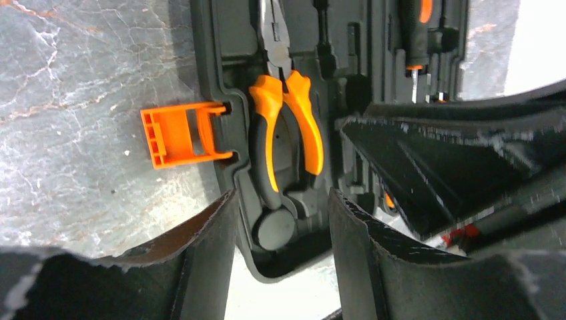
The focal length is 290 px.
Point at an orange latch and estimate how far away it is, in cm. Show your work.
Location: (165, 120)
Edge pixels: (182, 105), (191, 163)
Span in the image = sqrt((191 - 182)^2 + (163 - 105)^2) = 59 px
Physical span ≈ 3.5 cm
Depth = focal length * physical span / span in the image = 290 * 3.5 / 59 = 17.2 cm
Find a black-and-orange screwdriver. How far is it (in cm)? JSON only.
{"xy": [419, 16], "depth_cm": 26.2}
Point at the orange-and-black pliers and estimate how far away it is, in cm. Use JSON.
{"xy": [281, 87], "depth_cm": 19.0}
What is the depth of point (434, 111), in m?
0.161
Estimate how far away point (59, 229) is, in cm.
16.1
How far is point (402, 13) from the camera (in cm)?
26.4
